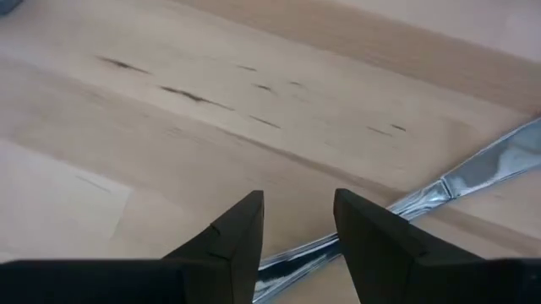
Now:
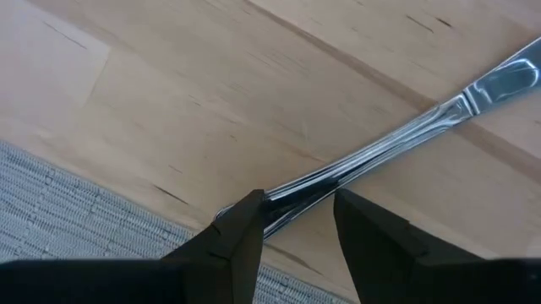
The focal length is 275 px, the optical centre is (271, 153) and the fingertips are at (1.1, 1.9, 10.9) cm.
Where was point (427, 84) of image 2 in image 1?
[396, 179]
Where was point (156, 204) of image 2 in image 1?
out of view
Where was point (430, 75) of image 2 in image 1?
[400, 171]
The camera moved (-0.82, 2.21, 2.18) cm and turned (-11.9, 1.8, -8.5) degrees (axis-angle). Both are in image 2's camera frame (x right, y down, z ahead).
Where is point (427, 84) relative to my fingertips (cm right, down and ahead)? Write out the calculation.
Match in image 1: (396, 179)
Lens distortion: small
Corrected for the turn = (396, 179) rotated by (11.9, -1.8, 8.5) degrees = (384, 139)
Shift in y = 139 - 84 = 55 px
Pixels from centre = 139 - 153 = -14 px
Depth = (focal length * move down - pixels from centre * move ahead) / shift = (275 * 2.21 - (-14) * 2.18) / 55 = (607.75 - (-30.52)) / 55 = 638.27 / 55 = 11.6 cm
Right of the camera = (x - centre x) * depth / focal length = (427 - 271) * 11.6 / 275 = 6.6 cm
Down from the camera = (y - centre y) * depth / focal length = (84 - 153) * 11.6 / 275 = -2.9 cm
From the fingertips = (right, down, depth) - fingertips = (6.6, -2.9, 11.6) - (1.1, 1.9, 10.9) = (5.5, -4.8, 0.7) cm
Would the fingertips close on that exact spot? no
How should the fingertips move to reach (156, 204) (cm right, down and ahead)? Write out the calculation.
Match in image 1: out of view, so can't triangulate
Depth: about 11.5 cm
Right of the camera = (x - centre x) * depth / focal length = (156 - 271) * 11.5 / 275 = -4.8 cm
Down from the camera = (y - centre y) * depth / focal length = (204 - 153) * 11.5 / 275 = 2.1 cm
From the fingertips = (right, down, depth) - fingertips = (-4.8, 2.1, 11.5) - (1.1, 1.9, 10.9) = (-5.9, 0.2, 0.6) cm
Would the fingertips close on that exact spot? no
